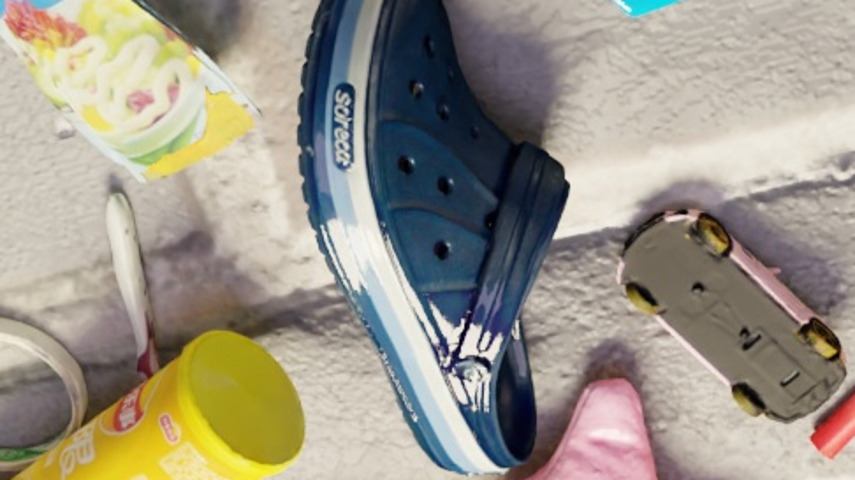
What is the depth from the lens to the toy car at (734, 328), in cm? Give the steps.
Edge pixels: (640, 226), (825, 404)
True span across the line of sight ≈ 12.0 cm
Span in the image = sqrt((825 - 640)^2 + (404 - 226)^2) = 257 px
Focal length ≈ 1610 px
Distance = focal length * true span / span in the image = 1610 * 12.0 / 257 = 75.2 cm
